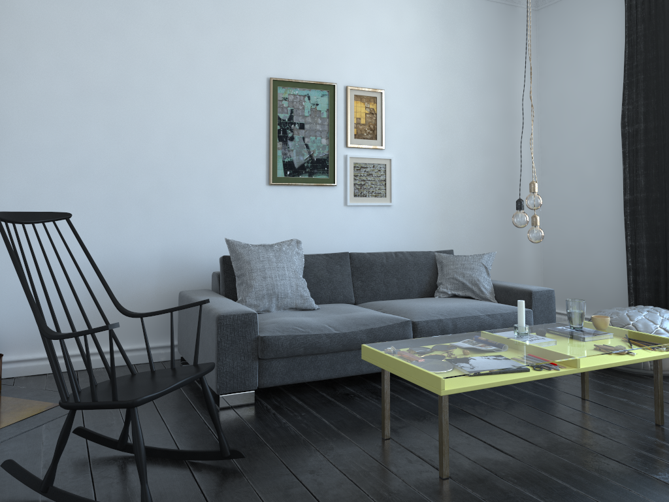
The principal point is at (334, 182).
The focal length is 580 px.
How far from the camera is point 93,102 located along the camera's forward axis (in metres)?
3.81

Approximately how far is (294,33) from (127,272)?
2.16 meters

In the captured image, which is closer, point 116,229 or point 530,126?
point 116,229

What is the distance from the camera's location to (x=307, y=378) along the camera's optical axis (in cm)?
314

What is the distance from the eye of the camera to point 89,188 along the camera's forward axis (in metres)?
3.77

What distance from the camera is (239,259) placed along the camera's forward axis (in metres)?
3.61

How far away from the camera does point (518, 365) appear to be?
9.10 metres

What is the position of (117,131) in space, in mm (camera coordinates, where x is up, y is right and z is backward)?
(340, -1459, -3865)

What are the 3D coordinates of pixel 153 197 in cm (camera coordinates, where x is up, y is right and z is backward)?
(-10, -124, -394)

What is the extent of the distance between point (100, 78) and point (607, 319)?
133 inches

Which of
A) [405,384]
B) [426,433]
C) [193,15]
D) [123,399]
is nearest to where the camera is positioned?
[123,399]

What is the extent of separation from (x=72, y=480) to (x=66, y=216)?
3.44ft

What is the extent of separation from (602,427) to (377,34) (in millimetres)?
3301

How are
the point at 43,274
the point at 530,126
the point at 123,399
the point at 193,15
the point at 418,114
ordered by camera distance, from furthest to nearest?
the point at 530,126 → the point at 418,114 → the point at 193,15 → the point at 43,274 → the point at 123,399

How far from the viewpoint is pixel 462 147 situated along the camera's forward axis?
5.13 meters

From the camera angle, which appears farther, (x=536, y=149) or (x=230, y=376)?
(x=536, y=149)

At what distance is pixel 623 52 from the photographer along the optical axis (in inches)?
187

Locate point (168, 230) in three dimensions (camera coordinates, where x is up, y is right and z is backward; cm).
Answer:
(-33, -115, -398)

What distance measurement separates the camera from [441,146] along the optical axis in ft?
16.5

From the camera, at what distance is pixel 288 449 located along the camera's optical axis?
7.98 feet

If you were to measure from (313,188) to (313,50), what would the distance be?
1.09 meters

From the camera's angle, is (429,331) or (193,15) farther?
(193,15)

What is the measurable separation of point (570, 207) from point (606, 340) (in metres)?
4.73
